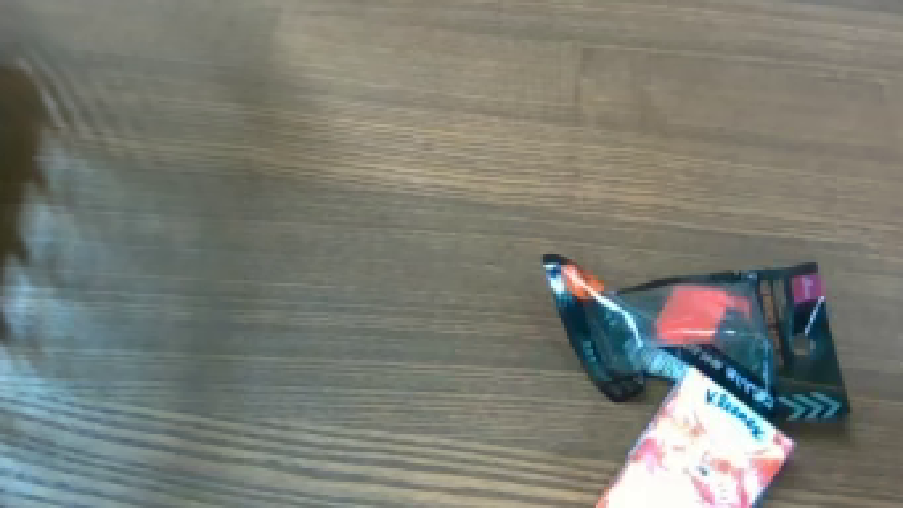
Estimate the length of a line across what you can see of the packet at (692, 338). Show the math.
Real size ≈ 12.5 cm
Opposite edges: (567, 333), (832, 344)
Size in the image = √((832 - 567)² + (344 - 333)²) = 265 px
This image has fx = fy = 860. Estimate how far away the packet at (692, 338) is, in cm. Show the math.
Distance from the camera = focal length · real size / size in the image = 860 · 12.5 / 265 = 40.6 cm
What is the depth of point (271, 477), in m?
0.37
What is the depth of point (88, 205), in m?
0.41
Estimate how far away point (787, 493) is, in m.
0.38
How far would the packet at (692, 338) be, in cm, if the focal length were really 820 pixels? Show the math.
Distance from the camera = focal length · real size / size in the image = 820 · 12.5 / 265 = 38.7 cm
